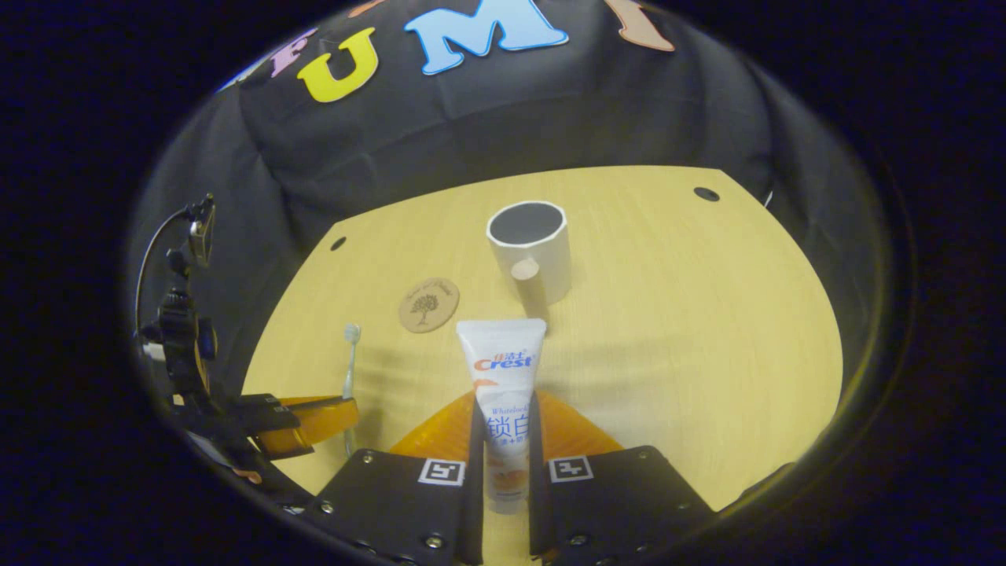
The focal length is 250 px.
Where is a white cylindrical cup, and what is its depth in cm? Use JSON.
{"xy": [525, 229], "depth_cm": 27.3}
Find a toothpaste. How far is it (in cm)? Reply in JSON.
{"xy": [501, 343], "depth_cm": 13.0}
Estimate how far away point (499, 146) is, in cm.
51.1
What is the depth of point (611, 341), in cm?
22.8
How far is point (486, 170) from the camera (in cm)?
56.9
